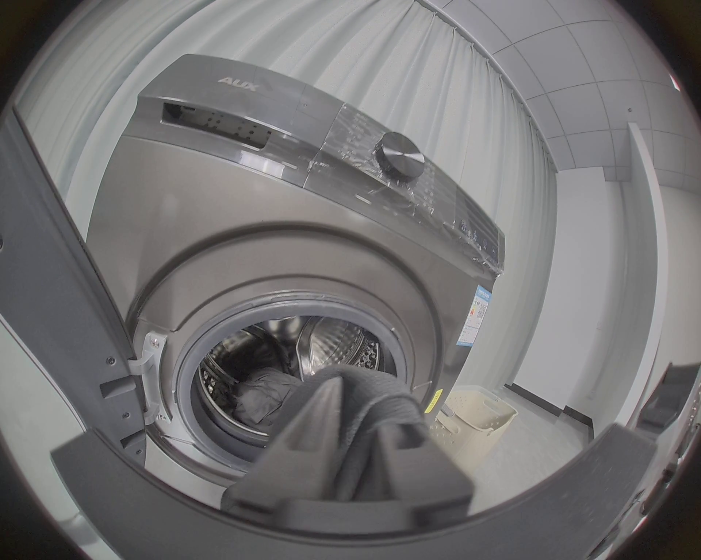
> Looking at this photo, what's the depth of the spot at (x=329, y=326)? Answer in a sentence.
The depth is 0.539 m.
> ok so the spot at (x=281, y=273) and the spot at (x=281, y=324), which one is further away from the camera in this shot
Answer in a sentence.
The spot at (x=281, y=324) is the farther one.
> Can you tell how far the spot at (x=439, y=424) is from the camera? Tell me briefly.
Close to 0.524 m.
